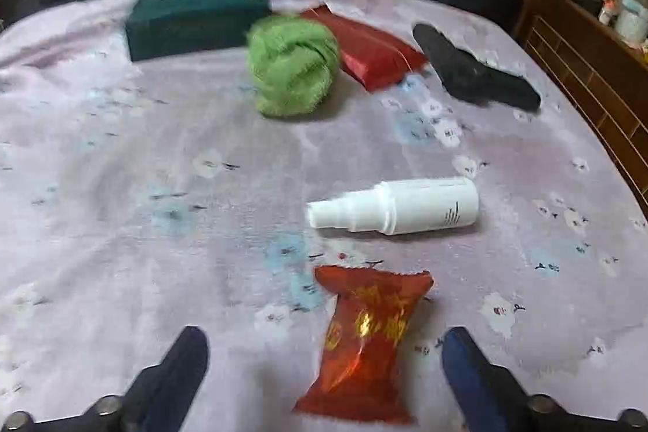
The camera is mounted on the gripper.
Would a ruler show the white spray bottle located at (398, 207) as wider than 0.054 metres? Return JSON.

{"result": false}

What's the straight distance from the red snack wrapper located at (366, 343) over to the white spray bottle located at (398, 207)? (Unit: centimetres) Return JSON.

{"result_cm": 8}

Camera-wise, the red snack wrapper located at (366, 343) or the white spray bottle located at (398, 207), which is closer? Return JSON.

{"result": "red snack wrapper"}

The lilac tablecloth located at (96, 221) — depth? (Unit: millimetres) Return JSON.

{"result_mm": 182}

